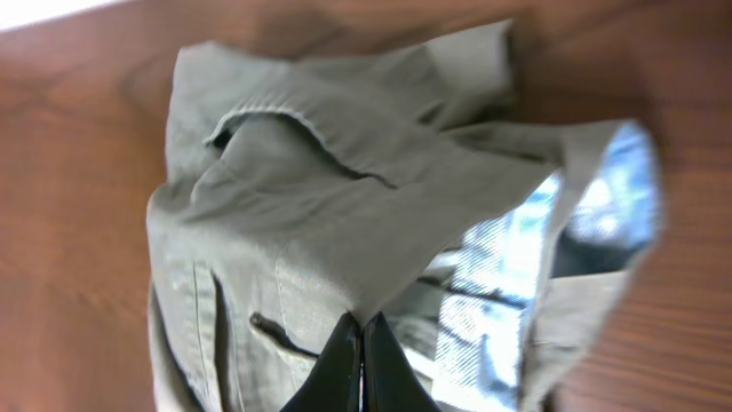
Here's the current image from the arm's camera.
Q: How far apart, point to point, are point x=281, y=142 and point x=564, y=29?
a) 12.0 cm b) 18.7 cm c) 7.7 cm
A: b
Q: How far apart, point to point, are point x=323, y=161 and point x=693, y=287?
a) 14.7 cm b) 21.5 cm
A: b
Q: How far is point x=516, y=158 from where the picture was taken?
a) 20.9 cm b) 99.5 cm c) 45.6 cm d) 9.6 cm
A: a
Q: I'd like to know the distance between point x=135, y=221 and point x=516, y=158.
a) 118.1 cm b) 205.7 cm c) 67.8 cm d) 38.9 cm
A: d
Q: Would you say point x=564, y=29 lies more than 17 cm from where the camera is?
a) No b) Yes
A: b
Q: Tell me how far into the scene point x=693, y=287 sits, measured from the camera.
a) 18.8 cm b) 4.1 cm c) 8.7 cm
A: a
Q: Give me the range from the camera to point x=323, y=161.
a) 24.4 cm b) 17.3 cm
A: a
